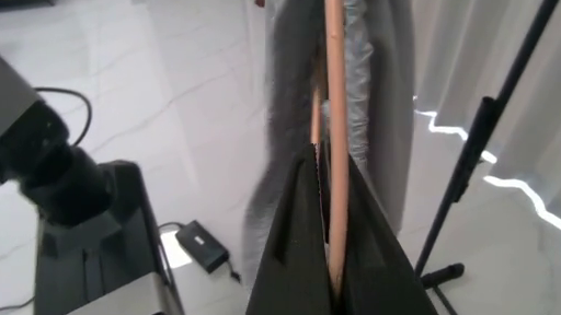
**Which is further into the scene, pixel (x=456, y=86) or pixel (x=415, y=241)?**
Pixel (x=456, y=86)

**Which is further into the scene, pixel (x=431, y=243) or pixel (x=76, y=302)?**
Pixel (x=431, y=243)

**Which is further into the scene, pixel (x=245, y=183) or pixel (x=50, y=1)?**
Pixel (x=50, y=1)

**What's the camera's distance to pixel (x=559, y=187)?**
1.26 m

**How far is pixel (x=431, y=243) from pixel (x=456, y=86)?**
0.90 m

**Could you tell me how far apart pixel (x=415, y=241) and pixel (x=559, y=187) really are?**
0.56 m

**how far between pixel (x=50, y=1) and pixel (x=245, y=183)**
3.49 m

